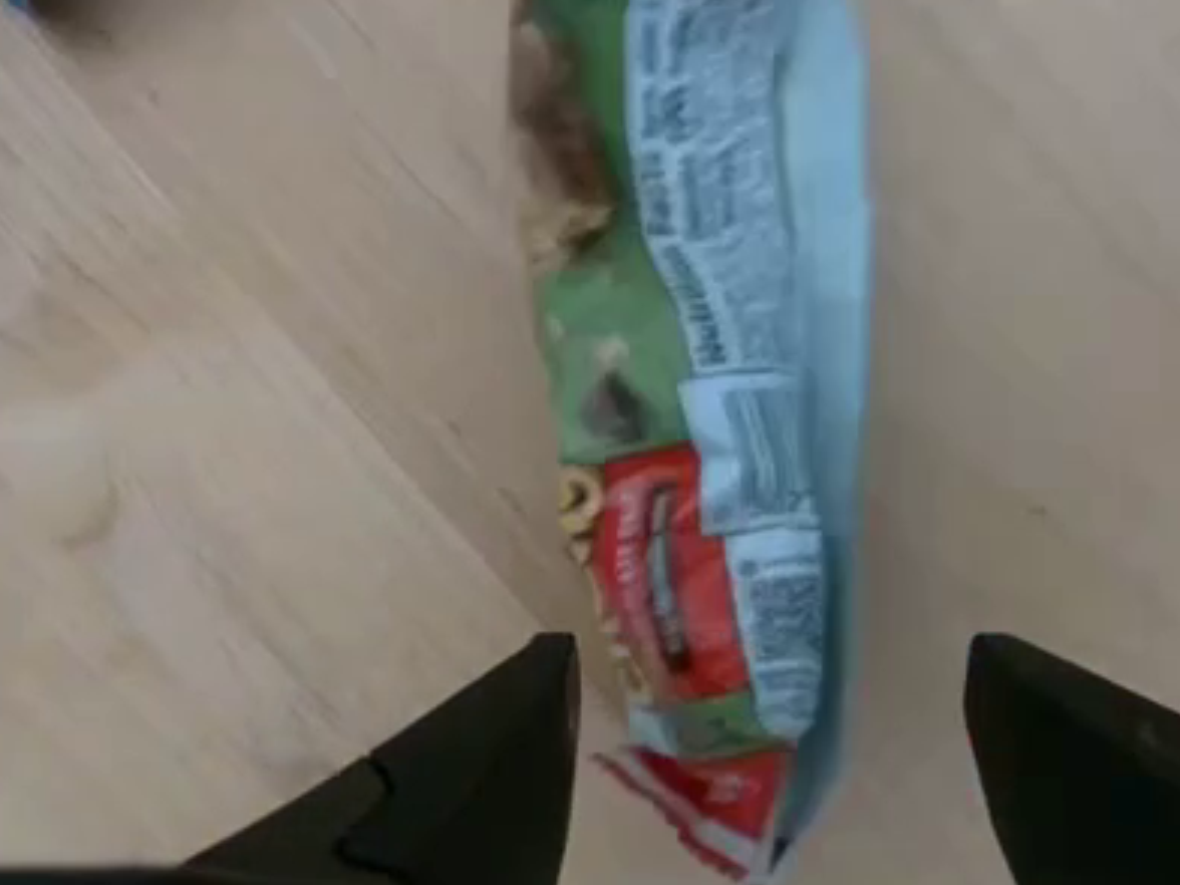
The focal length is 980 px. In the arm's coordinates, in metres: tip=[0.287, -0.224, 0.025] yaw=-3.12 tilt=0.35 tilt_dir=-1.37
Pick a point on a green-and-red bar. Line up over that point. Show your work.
Green-and-red bar: pixel (693, 410)
Spot straight below the gripper: (774, 669)
Error right in the picture ≈ -0.008 m
Error up in the picture ≈ 0.028 m
Picture right, in the arm's axes = (cos(yaw), sin(yaw)) = (cos(-3.12), sin(-3.12)) = (-1.000, -0.022)
Picture up, in the arm's axes = (-sin(yaw), cos(yaw)) = (0.022, -1.000)
Move = error right × picture right + error up × picture up = -0.008 × (-1.000, -0.022) + 0.028 × (0.022, -1.000) = (0.009, -0.028) m
Target = tip + move = (0.287, -0.224) + (0.009, -0.028) = (0.296, -0.252) m
Length of the move = √(0.009² + (-0.028)²) = 0.029 m
Lined up before moving (within 0.02 m)? 0.029 ≥ 0.02, so no
